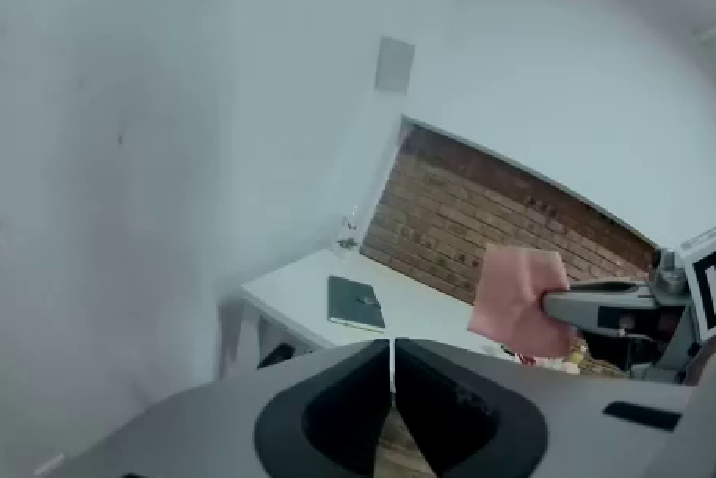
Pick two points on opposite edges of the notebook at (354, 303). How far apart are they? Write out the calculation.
Real span ≈ 14.8 cm
Endpoints: (326, 297), (381, 310)
Apparent span = √((381 - 326)² + (310 - 297)²) = 57 px
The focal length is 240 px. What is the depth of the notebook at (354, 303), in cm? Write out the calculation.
Distance from the camera = focal length · real span / apparent span = 240 · 14.8 / 57 = 62.3 cm
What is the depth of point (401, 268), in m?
1.215
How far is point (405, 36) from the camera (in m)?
0.768
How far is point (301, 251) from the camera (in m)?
0.942
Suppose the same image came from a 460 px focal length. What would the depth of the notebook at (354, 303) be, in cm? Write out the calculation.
Distance from the camera = focal length · real span / apparent span = 460 · 14.8 / 57 = 119.4 cm
